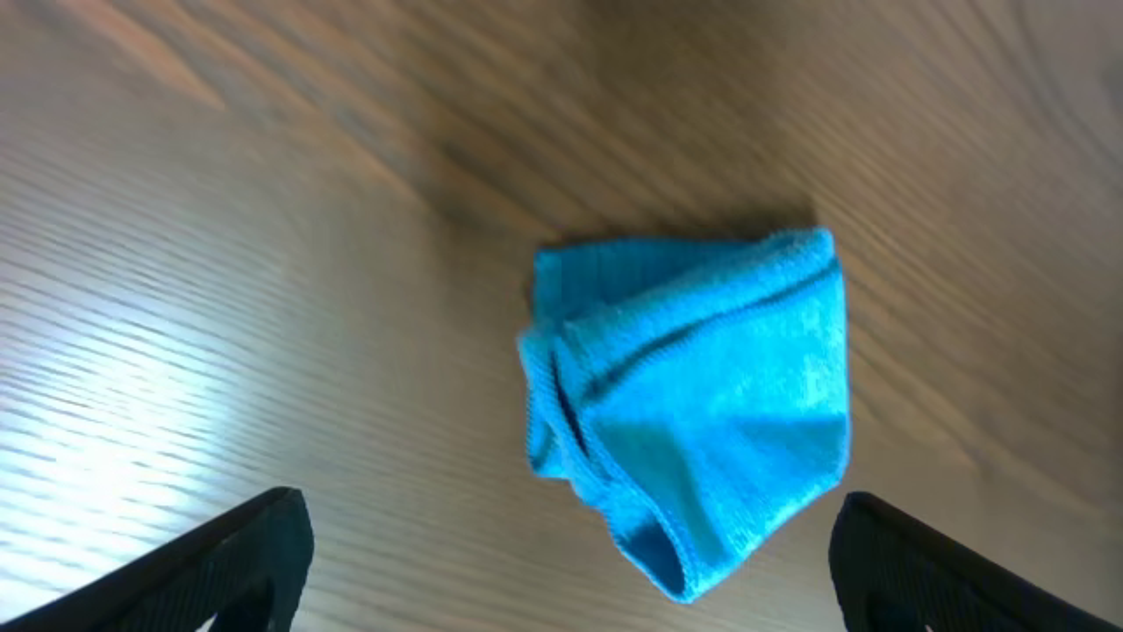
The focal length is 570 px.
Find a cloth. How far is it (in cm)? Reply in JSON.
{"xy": [685, 339], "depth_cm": 21.0}
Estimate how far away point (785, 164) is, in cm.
26.6
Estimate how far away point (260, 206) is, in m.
0.197
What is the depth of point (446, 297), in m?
0.225
